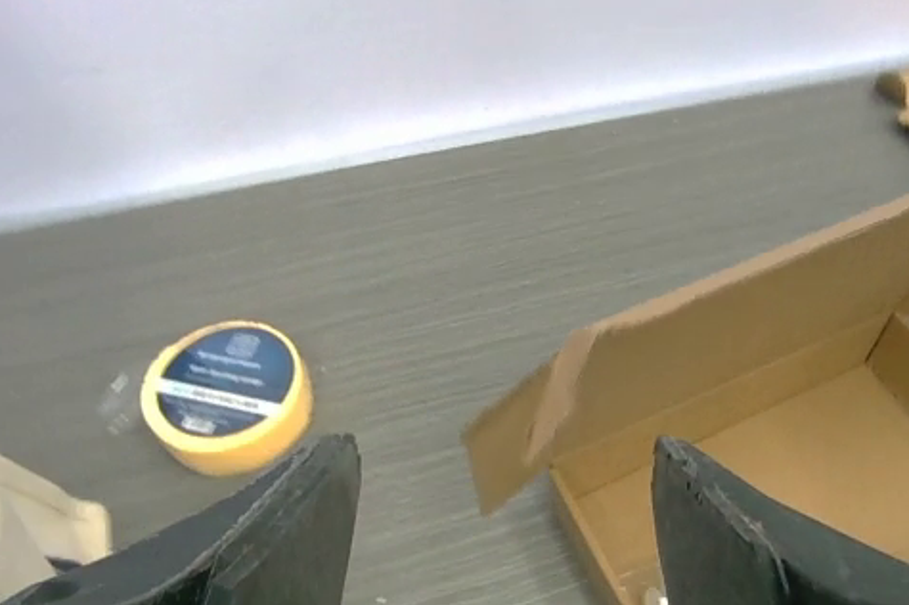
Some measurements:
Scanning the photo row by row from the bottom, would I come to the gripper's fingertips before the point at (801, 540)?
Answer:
No.
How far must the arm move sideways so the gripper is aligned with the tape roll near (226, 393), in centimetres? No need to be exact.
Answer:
Best guess: 19 centimetres left.
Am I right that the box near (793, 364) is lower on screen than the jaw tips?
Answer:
No.
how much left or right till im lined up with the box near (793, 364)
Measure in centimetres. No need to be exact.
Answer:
From here, 18 centimetres right.
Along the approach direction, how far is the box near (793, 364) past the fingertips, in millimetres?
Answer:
Still 232 millimetres.
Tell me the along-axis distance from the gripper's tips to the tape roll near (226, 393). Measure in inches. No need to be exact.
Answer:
Approximately 9 inches.
